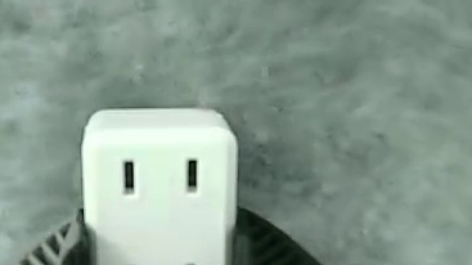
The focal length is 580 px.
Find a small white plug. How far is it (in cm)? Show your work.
Position in the image: (158, 165)
Edges: (93, 238), (230, 238)
Size in pixels = 230 - 93 = 137 px
Physical size ≈ 2.5 cm
Depth = focal length × physical size / size in pixels = 580 × 2.5 / 137 = 10.6 cm
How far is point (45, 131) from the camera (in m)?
0.118
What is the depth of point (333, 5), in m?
0.115
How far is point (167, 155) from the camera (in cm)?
10.2
